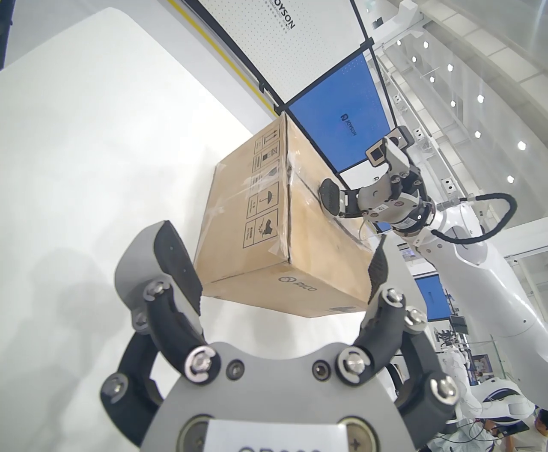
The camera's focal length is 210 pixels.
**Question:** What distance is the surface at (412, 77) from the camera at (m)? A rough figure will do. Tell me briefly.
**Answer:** The depth at the surface at (412, 77) is 5.1 meters.

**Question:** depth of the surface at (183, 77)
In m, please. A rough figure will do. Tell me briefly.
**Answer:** The depth at the surface at (183, 77) is 0.4 meters.

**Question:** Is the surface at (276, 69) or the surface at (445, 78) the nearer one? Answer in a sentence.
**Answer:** For the surface at (276, 69) versus the surface at (445, 78), closer to the camera is the surface at (276, 69).

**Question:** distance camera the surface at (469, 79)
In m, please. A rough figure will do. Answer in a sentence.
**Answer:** From where the picture was taken, the surface at (469, 79) is about 4.0 meters away.

